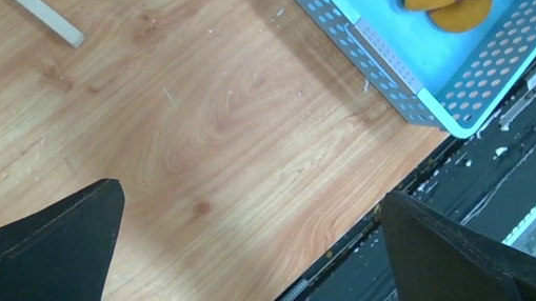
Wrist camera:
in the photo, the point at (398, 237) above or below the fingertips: Below.
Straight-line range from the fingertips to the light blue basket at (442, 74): 15.5in.
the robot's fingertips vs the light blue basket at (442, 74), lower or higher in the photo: Lower.
